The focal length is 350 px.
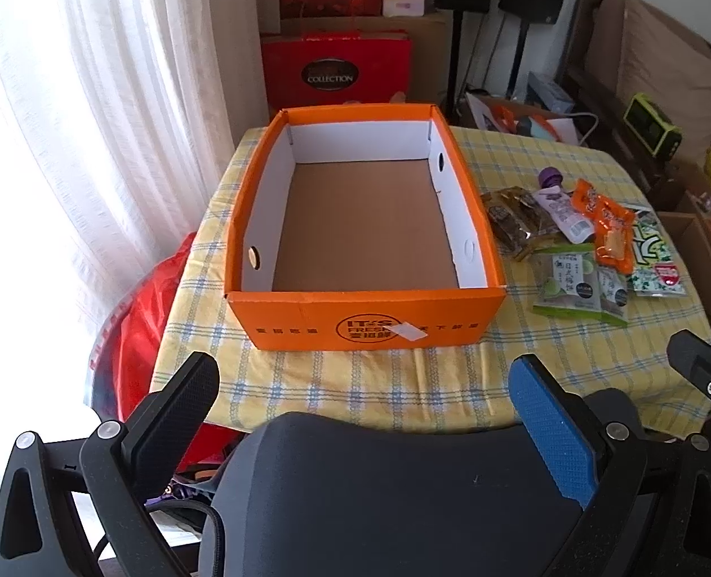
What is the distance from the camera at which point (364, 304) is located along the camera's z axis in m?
0.203

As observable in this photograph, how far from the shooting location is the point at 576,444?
0.063 m

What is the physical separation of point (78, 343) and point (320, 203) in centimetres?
39.6

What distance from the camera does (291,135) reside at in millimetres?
360

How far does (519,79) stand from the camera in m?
0.978

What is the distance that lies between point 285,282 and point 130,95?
0.954 feet

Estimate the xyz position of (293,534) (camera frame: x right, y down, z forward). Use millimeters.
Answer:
(-36, 144, 163)

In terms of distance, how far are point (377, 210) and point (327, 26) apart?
53.0cm

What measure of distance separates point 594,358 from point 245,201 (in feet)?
1.070

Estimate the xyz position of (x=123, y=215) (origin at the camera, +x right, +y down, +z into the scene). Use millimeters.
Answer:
(-334, -96, 410)

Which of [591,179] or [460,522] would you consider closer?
[460,522]

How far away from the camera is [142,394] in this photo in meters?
0.369

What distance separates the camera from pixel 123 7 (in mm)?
204

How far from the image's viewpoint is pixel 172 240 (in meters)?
0.510

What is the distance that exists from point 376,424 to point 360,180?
25.8 cm

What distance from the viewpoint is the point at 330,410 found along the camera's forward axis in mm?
231

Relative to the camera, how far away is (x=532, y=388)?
8.8 cm

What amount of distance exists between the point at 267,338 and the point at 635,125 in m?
0.833

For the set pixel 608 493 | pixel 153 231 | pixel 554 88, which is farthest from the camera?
pixel 554 88

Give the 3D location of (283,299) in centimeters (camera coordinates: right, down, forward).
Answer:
(-4.3, 0.7, 20.2)

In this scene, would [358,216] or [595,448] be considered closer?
[595,448]

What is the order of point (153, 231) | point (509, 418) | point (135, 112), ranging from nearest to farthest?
point (509, 418), point (135, 112), point (153, 231)

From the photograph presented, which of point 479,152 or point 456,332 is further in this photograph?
point 479,152
